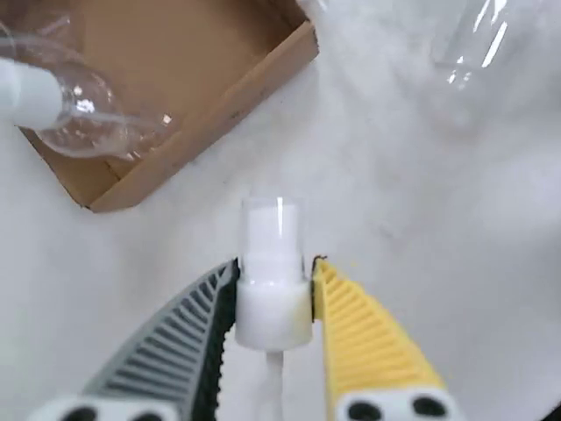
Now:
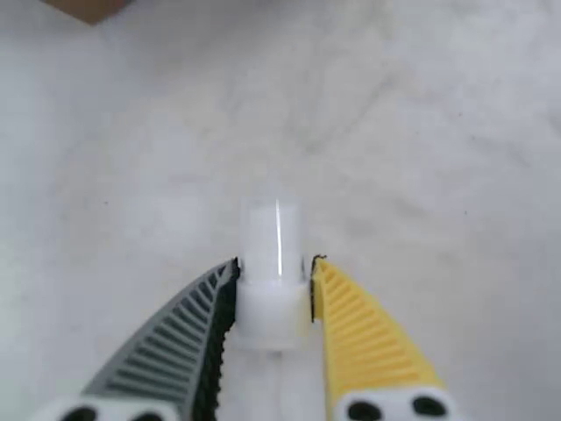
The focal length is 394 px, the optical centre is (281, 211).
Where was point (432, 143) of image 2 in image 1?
[319, 245]
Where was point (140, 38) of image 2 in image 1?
[158, 204]
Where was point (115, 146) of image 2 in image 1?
[150, 264]
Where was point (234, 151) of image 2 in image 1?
[218, 260]
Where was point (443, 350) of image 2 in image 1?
hidden
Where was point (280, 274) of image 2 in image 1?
moved
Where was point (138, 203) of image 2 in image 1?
[168, 294]
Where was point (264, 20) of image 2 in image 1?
[224, 190]
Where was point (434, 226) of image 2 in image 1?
hidden
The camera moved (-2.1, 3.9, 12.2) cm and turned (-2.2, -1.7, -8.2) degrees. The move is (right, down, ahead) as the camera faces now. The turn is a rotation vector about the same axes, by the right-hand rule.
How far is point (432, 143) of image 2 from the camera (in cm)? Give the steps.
Same point in image 1: (319, 245)
Lens distortion: small
Without the rotation = (319, 245) rotated by (2.2, 1.7, 8.2) degrees = (327, 236)
Shift in x = 327 - 432 = -105 px
Pixels from centre = 327 - 281 = 46 px
Depth = (focal length * move right - pixels from centre * move ahead) / shift = (394 * (-2.1) - 46 * 12.2) / (-105) = (-827.4 - 561.2) / (-105) = -1388.6 / (-105) = 13.2 cm
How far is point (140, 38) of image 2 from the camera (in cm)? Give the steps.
Same point in image 1: (158, 204)
Lens distortion: small
Without the rotation = (158, 204) rotated by (2.2, 1.7, 8.2) degrees = (174, 172)
Shift in y = 172 - 38 = 134 px
Pixels from centre = 172 - 211 = -39 px
Depth = (focal length * move down - pixels from centre * move ahead) / shift = (394 * 3.9 - (-39) * 12.2) / 134 = (1536.6 - (-475.8)) / 134 = 2012.4 / 134 = 15.0 cm
